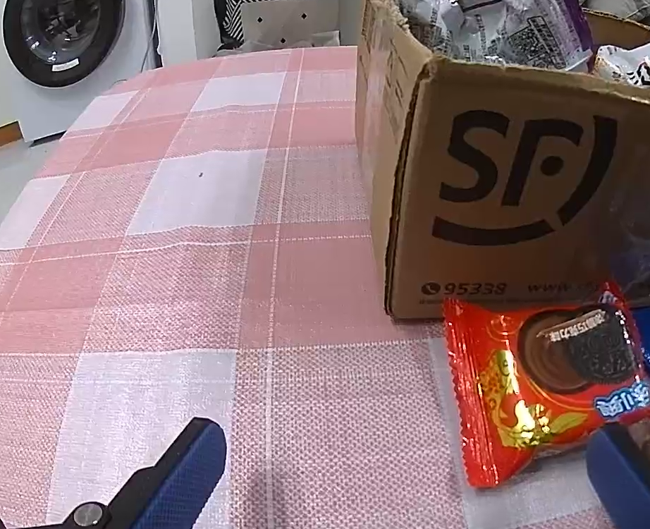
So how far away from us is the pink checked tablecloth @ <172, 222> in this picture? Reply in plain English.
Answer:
The pink checked tablecloth @ <172, 222> appears at a camera distance of 27.5 centimeters.
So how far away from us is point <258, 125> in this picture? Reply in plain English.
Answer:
Point <258, 125> appears at a camera distance of 37.0 centimeters.
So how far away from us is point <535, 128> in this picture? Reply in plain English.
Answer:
Point <535, 128> appears at a camera distance of 12.8 centimeters.
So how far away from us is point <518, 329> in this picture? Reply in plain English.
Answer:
Point <518, 329> appears at a camera distance of 16.3 centimeters.
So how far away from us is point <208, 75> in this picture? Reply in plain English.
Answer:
Point <208, 75> appears at a camera distance of 48.7 centimeters.
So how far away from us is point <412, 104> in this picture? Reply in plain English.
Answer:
Point <412, 104> appears at a camera distance of 13.2 centimeters.
